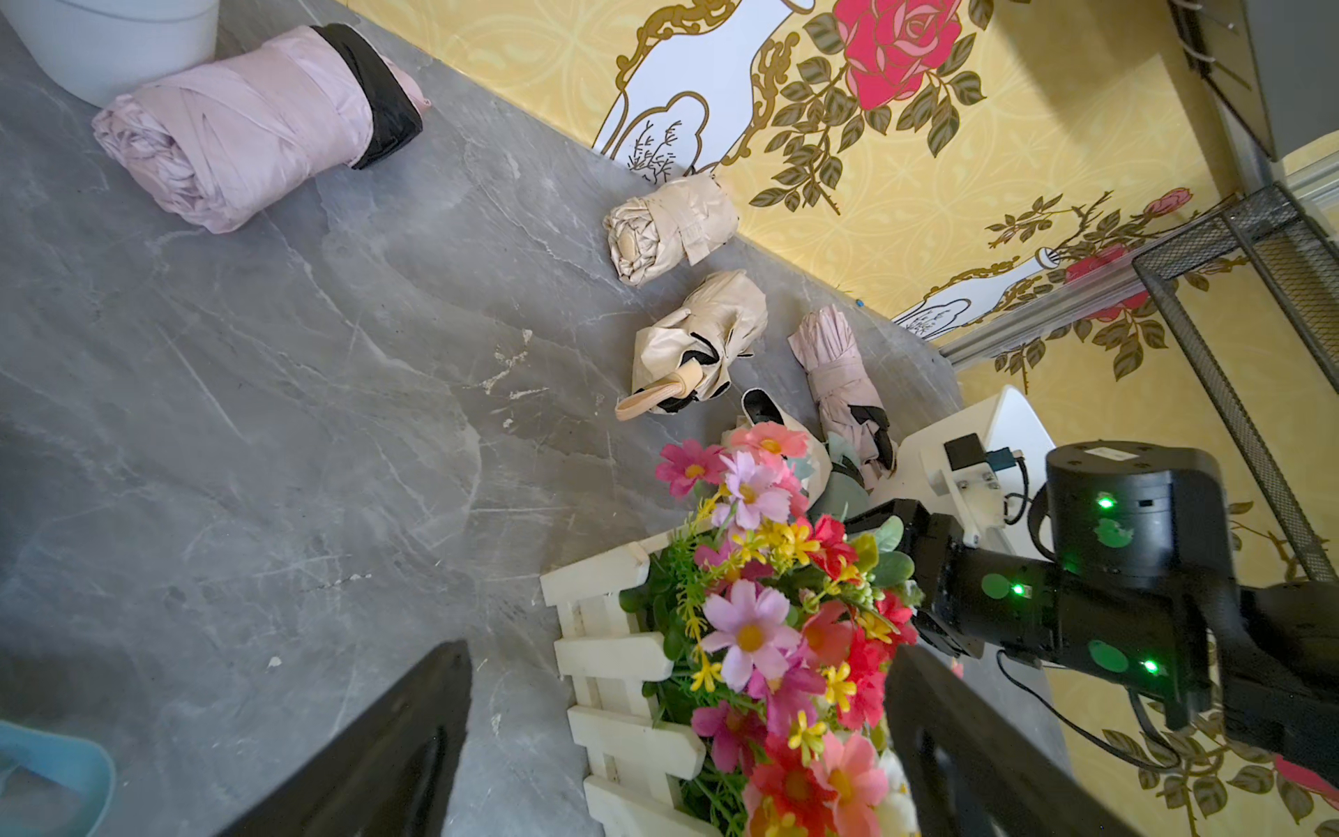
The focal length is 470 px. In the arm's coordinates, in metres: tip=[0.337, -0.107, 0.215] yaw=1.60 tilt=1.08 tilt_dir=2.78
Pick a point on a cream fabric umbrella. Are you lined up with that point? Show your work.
Cream fabric umbrella: pixel (681, 222)
Spot straight below the gripper: (445, 670)
Gap right in the image ≈ 0.117 m
Gap up in the image ≈ 0.333 m
Image right, in the arm's axes = (cos(yaw), sin(yaw)) = (cos(1.60), sin(1.60)) = (-0.029, 1.000)
Image up, in the arm's axes = (-sin(yaw), cos(yaw)) = (-1.000, -0.029)
Move = gap right × image right + gap up × image up = 0.117 × (-0.029, 1.000) + 0.333 × (-1.000, -0.029) = (-0.336, 0.107) m
New position = tip + move = (0.337, -0.107) + (-0.336, 0.107) = (0.001, 0.000) m
Distance to move = √((-0.336)² + 0.107²) = 0.353 m
Lined up (within 0.02 m)? 0.353 ≥ 0.02, so no
